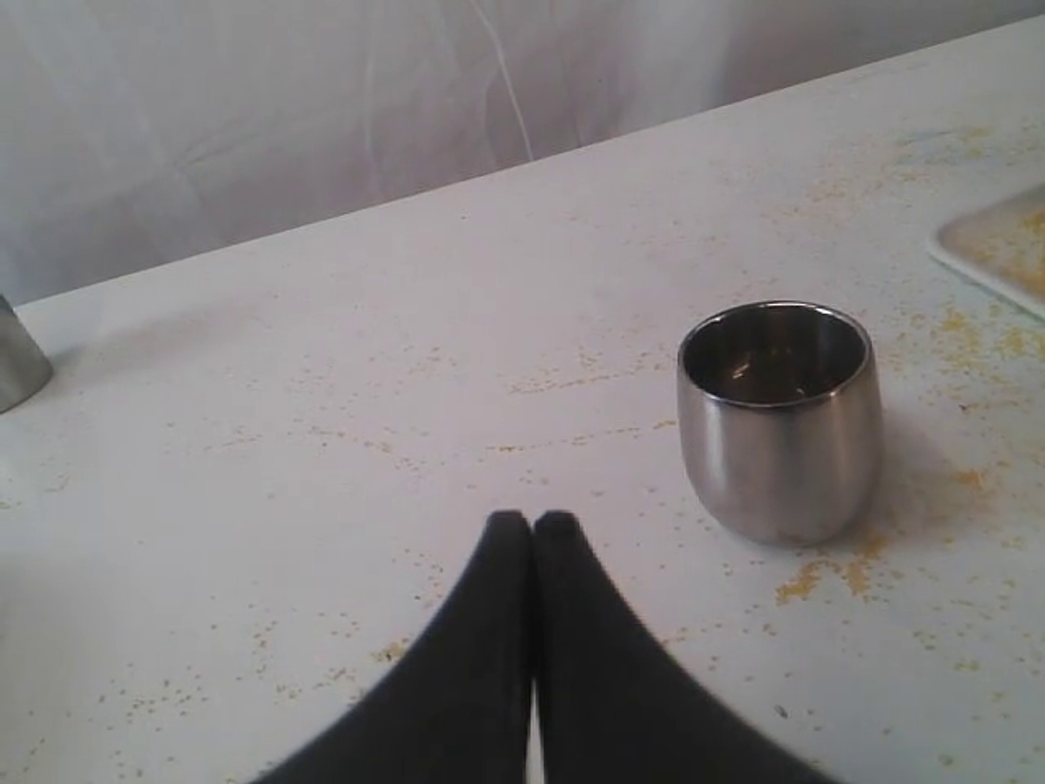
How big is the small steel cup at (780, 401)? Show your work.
Real size ≈ 9.1 cm
Endpoints: (780, 302), (780, 543)
Size in the image = 543 - 302 = 241 px
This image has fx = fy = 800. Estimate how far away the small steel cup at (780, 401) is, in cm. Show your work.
Depth = focal length * real size / size in the image = 800 * 9.1 / 241 = 30.2 cm
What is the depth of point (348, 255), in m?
0.64
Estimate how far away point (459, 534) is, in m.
0.36
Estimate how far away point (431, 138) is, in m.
0.78
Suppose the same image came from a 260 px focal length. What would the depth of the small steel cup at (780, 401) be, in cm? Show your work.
Depth = focal length * real size / size in the image = 260 * 9.1 / 241 = 9.8 cm
